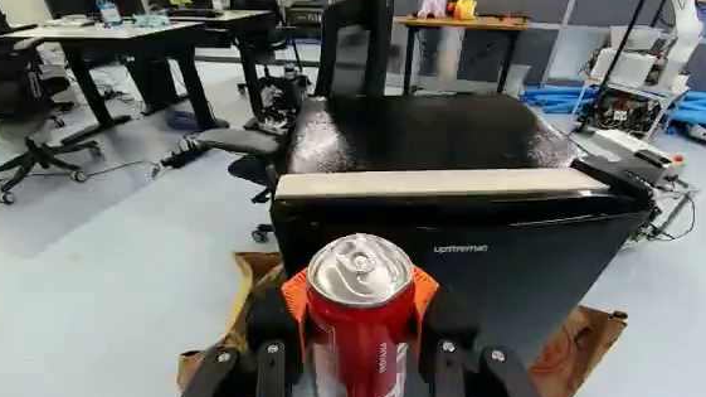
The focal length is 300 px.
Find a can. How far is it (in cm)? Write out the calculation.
Position in the image: (358, 362)
Opposite edges: (312, 332), (408, 332)
Apparent size = 408 − 312 = 96 px
Actual size ≈ 4.8 cm
Depth = focal length × actual size / apparent size = 300 × 4.8 / 96 = 15.0 cm
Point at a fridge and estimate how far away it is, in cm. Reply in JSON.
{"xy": [478, 300], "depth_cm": 45.5}
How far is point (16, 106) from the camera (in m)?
1.51
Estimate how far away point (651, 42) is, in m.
2.10
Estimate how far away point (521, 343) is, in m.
0.54
